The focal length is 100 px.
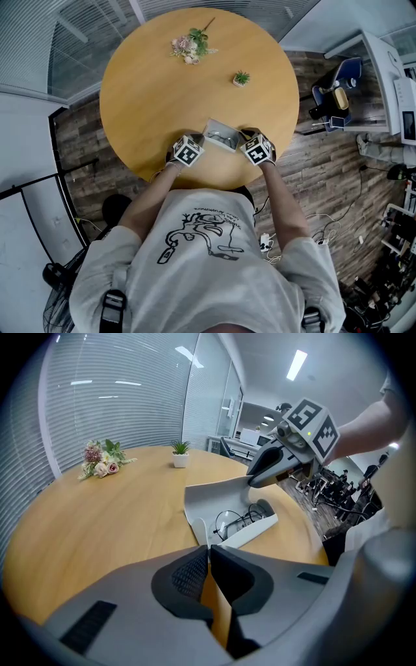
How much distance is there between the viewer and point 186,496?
159mm

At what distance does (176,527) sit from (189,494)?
0.186 feet

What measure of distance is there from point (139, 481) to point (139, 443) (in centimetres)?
61.9

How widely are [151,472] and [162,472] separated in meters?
0.03

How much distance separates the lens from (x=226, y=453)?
878 millimetres

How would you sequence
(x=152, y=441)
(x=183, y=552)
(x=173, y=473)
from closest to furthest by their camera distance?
(x=183, y=552) < (x=173, y=473) < (x=152, y=441)

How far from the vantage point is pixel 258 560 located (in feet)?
0.22

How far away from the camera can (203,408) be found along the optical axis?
1056 mm

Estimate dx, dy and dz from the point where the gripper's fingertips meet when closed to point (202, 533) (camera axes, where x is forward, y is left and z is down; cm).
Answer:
(2.2, 1.4, -0.5)

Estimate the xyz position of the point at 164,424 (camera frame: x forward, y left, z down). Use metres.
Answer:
(0.700, 0.381, -0.658)

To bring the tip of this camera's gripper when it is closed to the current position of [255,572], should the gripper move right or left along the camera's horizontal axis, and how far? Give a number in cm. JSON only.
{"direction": "right", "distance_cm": 2.3}

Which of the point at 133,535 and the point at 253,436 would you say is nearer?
the point at 133,535

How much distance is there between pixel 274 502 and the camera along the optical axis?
252 mm

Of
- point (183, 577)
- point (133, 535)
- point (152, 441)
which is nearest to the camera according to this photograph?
point (183, 577)

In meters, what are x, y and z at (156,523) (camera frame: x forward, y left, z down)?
(0.145, 0.082, 0.039)

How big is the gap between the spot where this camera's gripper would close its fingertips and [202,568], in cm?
3.1

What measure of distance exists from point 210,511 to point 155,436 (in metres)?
0.88

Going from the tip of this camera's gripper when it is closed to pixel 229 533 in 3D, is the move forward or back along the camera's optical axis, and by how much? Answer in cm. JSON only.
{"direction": "forward", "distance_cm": 4.1}

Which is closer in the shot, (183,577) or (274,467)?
(183,577)

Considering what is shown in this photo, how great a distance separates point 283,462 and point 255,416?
5.03m

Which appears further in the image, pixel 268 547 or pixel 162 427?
pixel 162 427

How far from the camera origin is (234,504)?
19.1 cm

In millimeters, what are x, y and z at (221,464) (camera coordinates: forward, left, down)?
(418, -61, -152)

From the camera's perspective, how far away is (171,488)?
0.22m

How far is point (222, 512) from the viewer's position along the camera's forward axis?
175 mm

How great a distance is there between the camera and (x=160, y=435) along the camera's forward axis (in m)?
0.73

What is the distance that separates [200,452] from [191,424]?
0.79m
